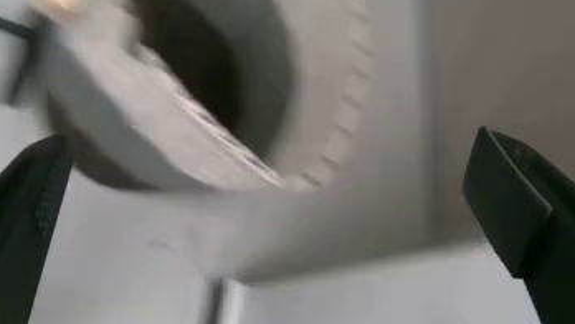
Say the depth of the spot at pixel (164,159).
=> around 27.2 inches
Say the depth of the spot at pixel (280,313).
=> around 30.9 inches
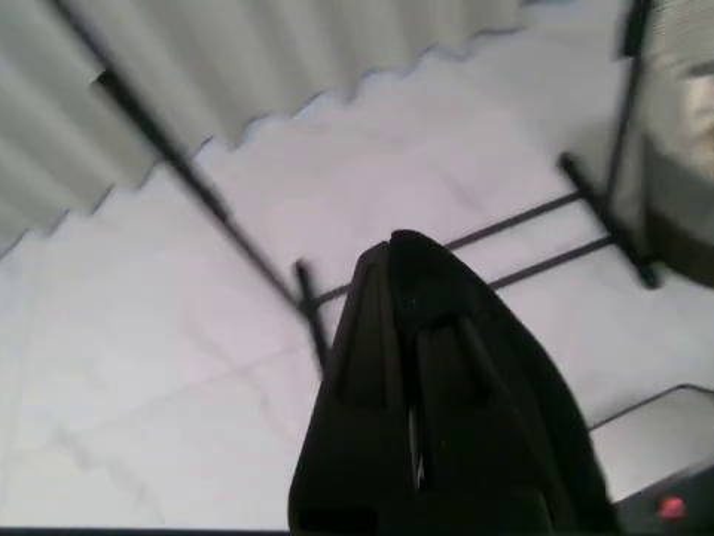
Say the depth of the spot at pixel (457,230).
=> around 47.5 inches
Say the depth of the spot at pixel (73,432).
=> around 46.5 inches
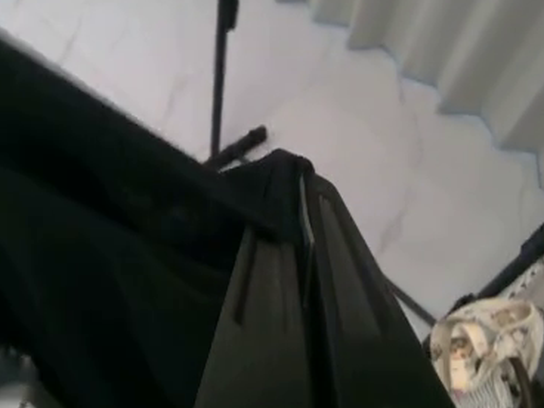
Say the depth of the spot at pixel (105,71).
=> around 59.0 inches
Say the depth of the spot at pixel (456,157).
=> around 58.8 inches
